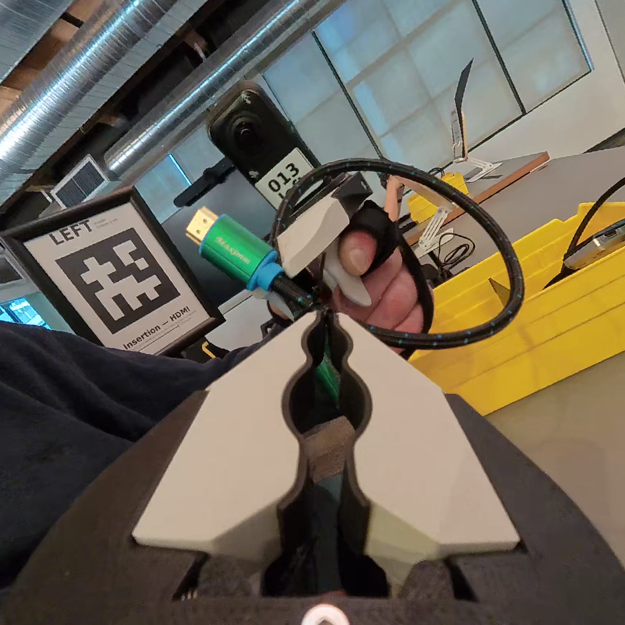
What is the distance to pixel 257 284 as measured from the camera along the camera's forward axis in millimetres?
164

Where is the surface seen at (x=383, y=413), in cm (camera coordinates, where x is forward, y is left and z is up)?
(8.7, -1.6, -2.3)

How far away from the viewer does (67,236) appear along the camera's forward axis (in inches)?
28.75

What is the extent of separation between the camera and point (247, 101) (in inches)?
10.43

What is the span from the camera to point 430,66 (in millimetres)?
4688

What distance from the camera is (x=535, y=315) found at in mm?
372

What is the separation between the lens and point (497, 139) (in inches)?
182.42

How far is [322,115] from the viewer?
498.2 centimetres

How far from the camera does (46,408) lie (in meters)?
0.333

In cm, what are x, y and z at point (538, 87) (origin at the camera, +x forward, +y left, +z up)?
(454.2, -245.4, 237.2)

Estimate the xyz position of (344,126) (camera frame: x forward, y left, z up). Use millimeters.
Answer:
(4970, -403, 2122)

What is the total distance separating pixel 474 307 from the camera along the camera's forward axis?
0.570 m
